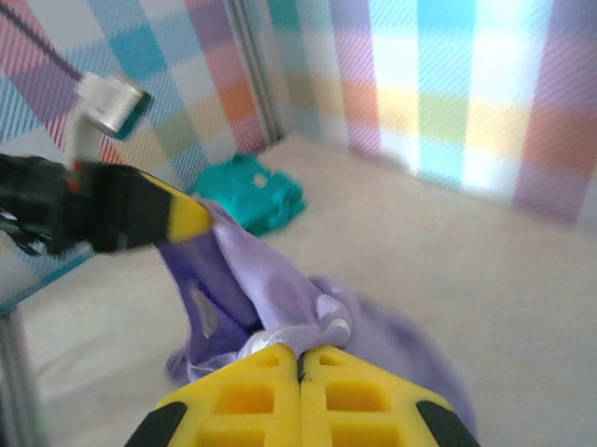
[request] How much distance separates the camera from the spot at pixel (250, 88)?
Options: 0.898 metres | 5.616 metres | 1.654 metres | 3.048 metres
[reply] 0.898 metres
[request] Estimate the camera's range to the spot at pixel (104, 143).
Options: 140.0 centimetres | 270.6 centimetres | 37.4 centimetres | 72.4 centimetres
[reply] 72.4 centimetres
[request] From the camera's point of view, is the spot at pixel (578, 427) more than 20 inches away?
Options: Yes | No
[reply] No
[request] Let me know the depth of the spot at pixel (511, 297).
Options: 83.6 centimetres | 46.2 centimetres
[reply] 46.2 centimetres
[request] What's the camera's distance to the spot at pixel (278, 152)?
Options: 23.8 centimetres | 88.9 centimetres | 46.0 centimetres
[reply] 88.9 centimetres
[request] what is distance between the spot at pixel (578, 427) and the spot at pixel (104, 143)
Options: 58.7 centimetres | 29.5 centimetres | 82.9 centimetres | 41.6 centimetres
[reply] 82.9 centimetres
